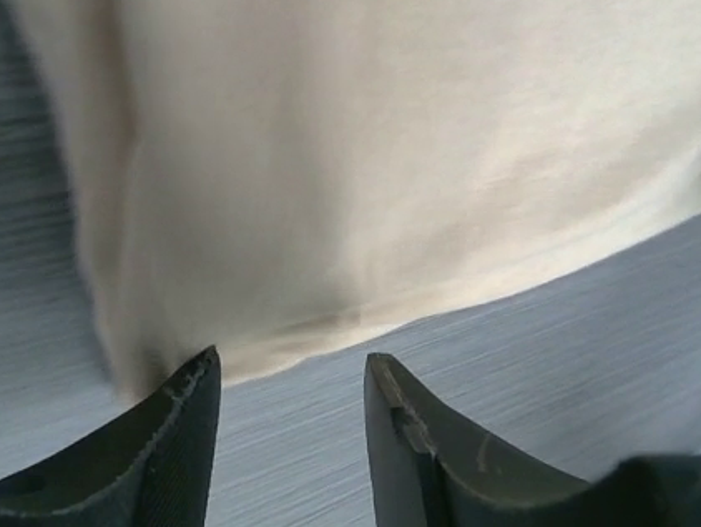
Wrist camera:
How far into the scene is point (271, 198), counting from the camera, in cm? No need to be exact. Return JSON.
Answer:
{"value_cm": 14}
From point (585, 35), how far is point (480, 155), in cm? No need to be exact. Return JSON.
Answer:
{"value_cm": 4}
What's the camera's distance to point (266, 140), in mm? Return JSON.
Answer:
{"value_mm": 134}
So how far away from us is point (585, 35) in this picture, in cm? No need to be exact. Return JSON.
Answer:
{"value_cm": 17}
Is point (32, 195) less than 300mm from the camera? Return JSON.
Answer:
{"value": true}
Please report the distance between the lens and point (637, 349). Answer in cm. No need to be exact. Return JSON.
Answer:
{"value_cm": 31}
